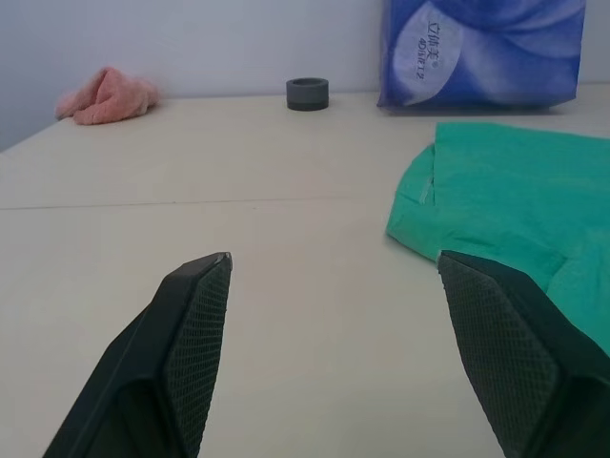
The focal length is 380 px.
Which has more distance from the camera: the spot at 571,340 or the spot at 217,358?
[A] the spot at 571,340 [B] the spot at 217,358
[B] the spot at 217,358
Which has more distance from the camera: the spot at 472,201 or the spot at 438,91?
[A] the spot at 438,91 [B] the spot at 472,201
[A] the spot at 438,91
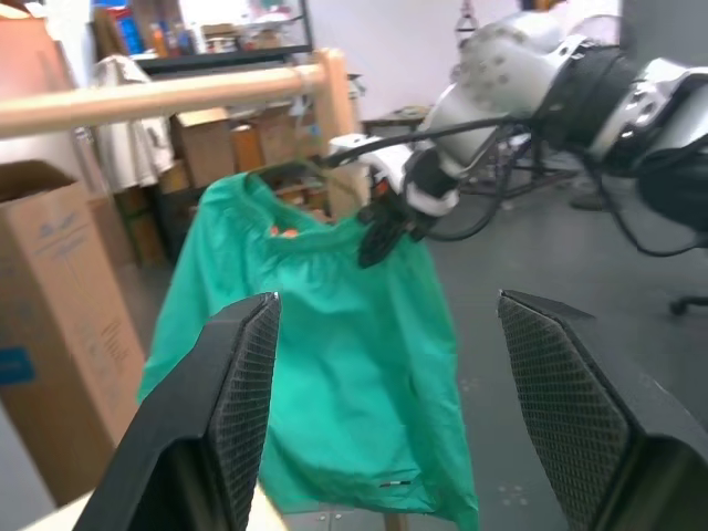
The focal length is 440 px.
Which has more distance from the camera: the spot at 215,394 or the spot at 357,164?
[A] the spot at 357,164 [B] the spot at 215,394
[A] the spot at 357,164
Which has more distance from the camera: the spot at 368,170 or the spot at 320,324?
[A] the spot at 368,170 [B] the spot at 320,324
[B] the spot at 320,324
